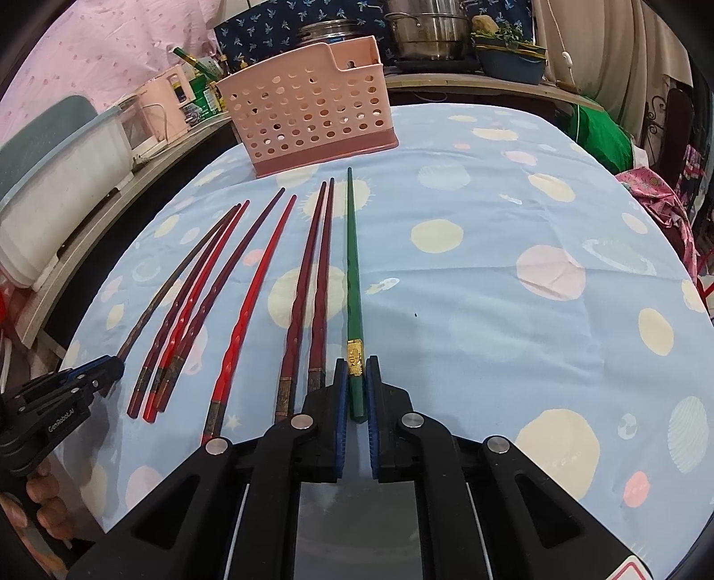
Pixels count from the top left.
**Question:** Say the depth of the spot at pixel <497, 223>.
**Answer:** 171 millimetres

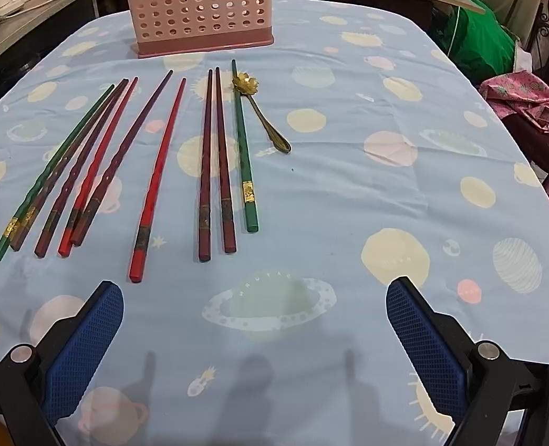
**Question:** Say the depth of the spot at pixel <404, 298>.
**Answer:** 104 millimetres

